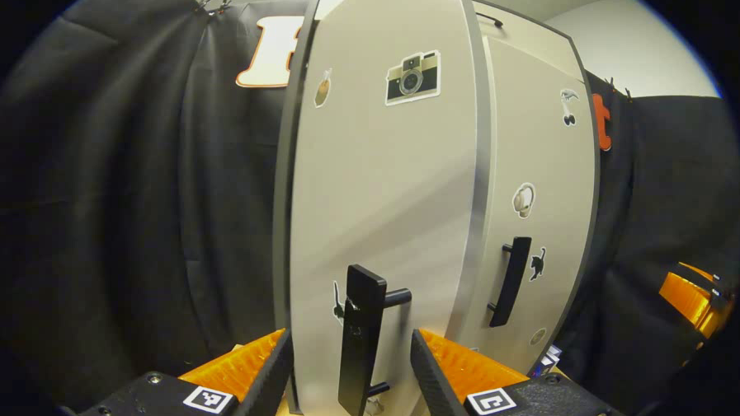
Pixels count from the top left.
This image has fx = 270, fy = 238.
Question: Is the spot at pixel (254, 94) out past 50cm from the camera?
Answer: yes

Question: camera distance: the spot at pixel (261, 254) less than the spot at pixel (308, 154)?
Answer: no

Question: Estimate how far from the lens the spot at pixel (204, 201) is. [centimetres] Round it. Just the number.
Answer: 69

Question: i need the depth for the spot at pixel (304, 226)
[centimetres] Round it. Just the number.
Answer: 31

